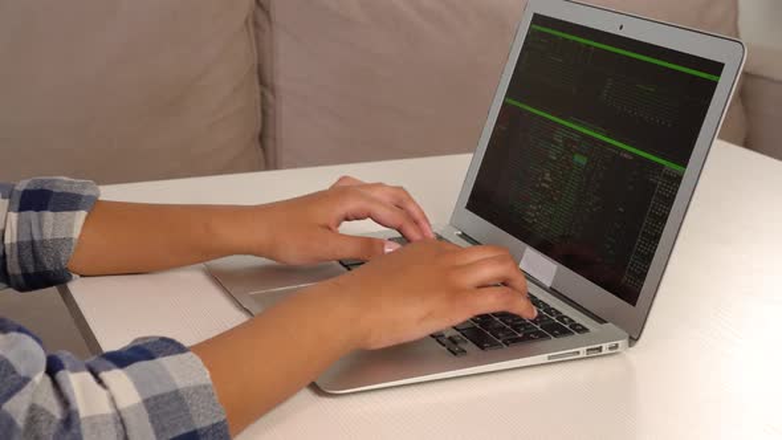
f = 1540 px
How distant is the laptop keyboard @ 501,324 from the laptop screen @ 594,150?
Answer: 6.1 inches.
